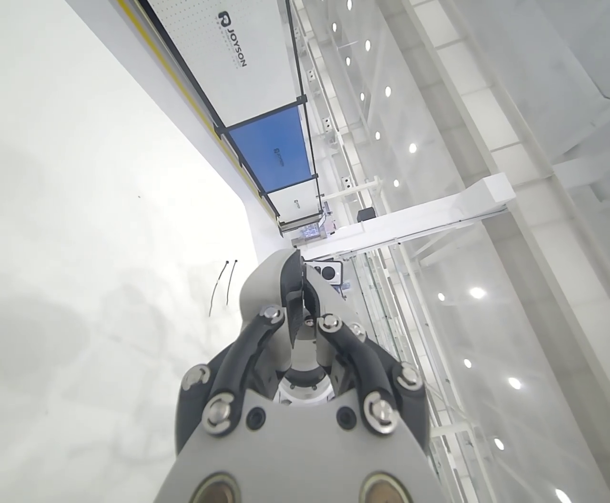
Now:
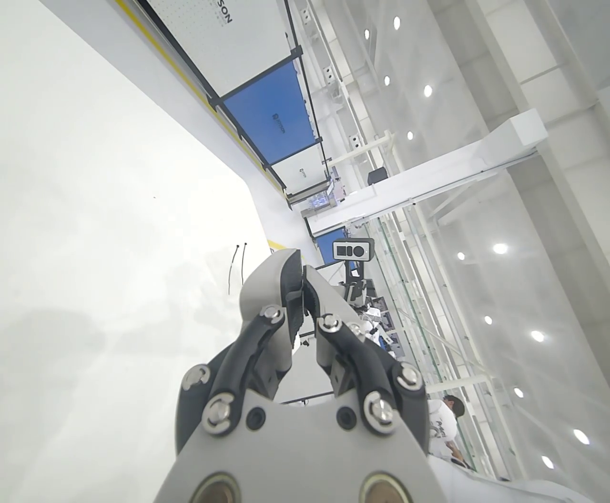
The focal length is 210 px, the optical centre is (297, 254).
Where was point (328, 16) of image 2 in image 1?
[330, 78]
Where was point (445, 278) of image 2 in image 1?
[427, 320]
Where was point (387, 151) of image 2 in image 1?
[375, 194]
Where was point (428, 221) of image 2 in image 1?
[411, 261]
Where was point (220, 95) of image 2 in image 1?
[226, 125]
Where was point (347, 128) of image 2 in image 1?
[340, 170]
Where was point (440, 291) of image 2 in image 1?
[421, 330]
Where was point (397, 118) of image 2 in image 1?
[385, 167]
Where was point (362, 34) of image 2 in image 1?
[358, 96]
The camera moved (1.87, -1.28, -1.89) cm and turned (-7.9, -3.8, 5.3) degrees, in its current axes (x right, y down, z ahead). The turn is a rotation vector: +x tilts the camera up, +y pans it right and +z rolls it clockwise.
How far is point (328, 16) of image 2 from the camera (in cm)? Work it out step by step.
Match in image 1: (330, 78)
Lens distortion: small
Without the rotation = (330, 78) rotated by (7.9, 3.8, -5.3) degrees = (330, 16)
Disparity in x = 330 - 328 = 2 px, too small to triangulate
Depth ≈ 435.0 cm
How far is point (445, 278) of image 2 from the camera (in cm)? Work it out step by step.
Match in image 1: (427, 320)
Lens distortion: small
Without the rotation = (427, 320) rotated by (7.9, 3.8, -5.3) degrees = (447, 279)
Disparity in x = 447 - 445 = 2 px, too small to triangulate
Depth ≈ 449.3 cm
